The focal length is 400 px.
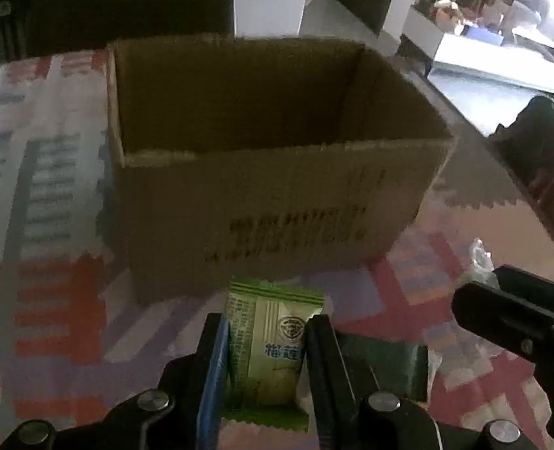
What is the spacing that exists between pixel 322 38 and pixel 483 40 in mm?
2361

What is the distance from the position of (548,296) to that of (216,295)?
0.808 ft

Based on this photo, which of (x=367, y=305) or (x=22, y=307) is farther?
(x=367, y=305)

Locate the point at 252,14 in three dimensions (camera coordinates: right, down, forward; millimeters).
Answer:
(-87, -768, 1317)

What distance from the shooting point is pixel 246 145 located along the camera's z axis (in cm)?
39.4

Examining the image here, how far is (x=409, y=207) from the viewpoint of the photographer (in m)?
0.307

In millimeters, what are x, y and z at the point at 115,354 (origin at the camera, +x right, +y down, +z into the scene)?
(-120, 97, 272)

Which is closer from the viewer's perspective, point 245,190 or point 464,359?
point 245,190

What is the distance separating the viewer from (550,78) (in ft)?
8.184

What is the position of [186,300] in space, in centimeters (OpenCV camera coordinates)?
(-7.3, 6.1, 31.3)

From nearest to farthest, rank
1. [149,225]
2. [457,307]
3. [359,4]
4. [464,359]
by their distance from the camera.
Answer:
1. [457,307]
2. [149,225]
3. [464,359]
4. [359,4]

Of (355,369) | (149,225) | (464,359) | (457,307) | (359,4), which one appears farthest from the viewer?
(359,4)

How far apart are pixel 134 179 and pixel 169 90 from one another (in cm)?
14.8

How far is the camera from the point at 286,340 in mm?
118

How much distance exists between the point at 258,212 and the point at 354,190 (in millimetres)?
67

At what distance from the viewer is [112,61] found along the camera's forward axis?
0.834ft

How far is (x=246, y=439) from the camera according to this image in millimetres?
252

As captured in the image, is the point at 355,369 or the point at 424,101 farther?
the point at 424,101

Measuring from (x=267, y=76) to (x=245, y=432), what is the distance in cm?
28.8

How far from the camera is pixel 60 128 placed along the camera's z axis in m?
0.417

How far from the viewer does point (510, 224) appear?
17.81 inches

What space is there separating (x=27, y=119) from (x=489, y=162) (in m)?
0.635

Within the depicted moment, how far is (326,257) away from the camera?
0.331 metres
